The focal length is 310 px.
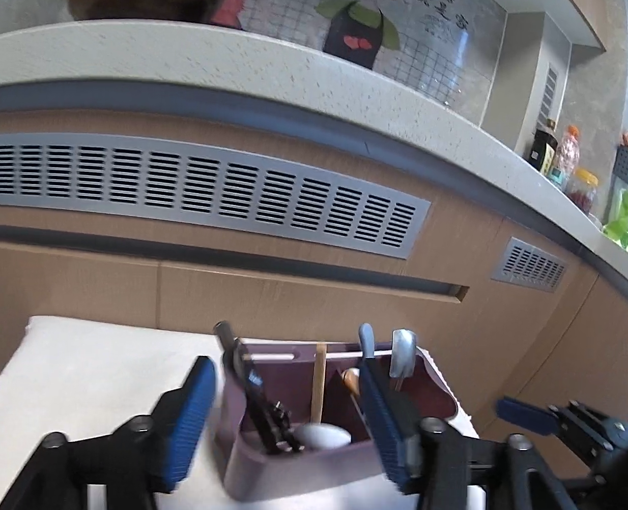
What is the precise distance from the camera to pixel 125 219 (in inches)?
10.54

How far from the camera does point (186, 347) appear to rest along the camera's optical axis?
1.065ft

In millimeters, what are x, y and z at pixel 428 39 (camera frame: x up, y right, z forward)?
(674, 368, 759)

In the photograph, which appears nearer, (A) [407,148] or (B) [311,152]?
(B) [311,152]

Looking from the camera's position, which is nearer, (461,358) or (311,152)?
(311,152)

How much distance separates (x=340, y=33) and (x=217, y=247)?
74.4cm

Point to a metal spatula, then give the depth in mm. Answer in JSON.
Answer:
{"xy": [402, 352], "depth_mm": 251}

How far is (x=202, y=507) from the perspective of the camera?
174 mm

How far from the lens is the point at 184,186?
27.2 centimetres

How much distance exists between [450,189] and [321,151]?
0.567 feet

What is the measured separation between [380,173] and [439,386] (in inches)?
8.68

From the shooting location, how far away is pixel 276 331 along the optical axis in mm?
385

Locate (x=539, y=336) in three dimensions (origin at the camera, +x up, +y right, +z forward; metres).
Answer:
(-0.194, 0.597, 0.643)

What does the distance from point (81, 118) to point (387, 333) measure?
0.47 metres

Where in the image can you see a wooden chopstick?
(319, 384)

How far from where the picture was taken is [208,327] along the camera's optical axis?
0.35 metres

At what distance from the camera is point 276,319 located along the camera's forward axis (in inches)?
14.85

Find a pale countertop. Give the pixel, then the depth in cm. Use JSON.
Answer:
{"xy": [232, 53], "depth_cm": 20.9}

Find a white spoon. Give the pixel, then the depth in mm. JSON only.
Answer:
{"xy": [322, 436], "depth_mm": 165}

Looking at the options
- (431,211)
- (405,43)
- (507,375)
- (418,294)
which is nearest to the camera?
(431,211)

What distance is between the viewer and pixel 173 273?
313 millimetres
